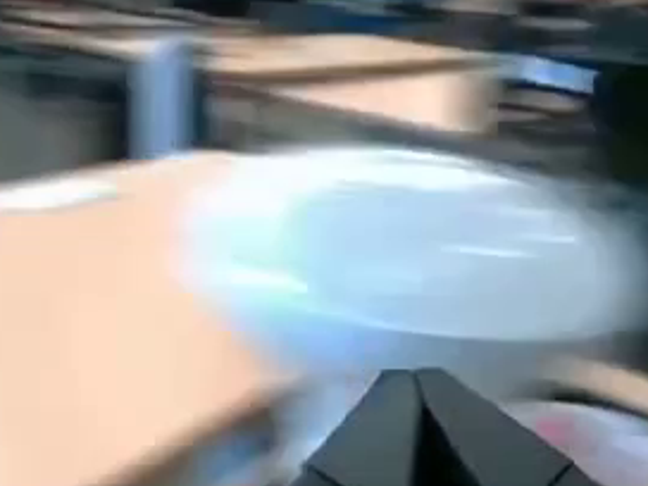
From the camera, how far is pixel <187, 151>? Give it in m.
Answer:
2.33 m
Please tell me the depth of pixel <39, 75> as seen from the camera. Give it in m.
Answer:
3.66 m
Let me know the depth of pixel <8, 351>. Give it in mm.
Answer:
756 mm
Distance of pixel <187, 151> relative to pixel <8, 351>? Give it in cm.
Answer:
162 cm
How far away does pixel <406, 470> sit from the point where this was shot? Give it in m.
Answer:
0.07 m
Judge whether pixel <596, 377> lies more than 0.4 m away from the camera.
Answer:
yes
